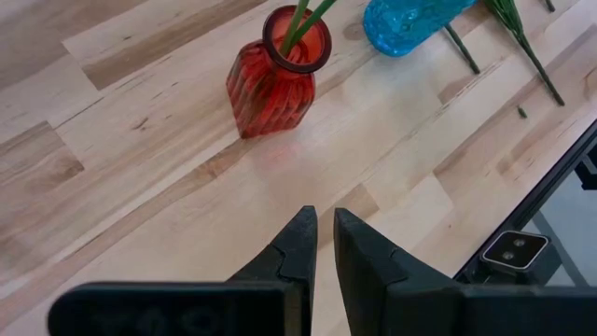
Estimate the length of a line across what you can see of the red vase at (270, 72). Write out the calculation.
Physical size ≈ 5.4 cm
Endpoints: (238, 57), (313, 93)
Size in the image = √((313 - 238)² + (93 - 57)²) = 83 px
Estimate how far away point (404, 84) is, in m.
0.303
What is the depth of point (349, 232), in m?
0.086
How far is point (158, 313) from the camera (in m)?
0.035
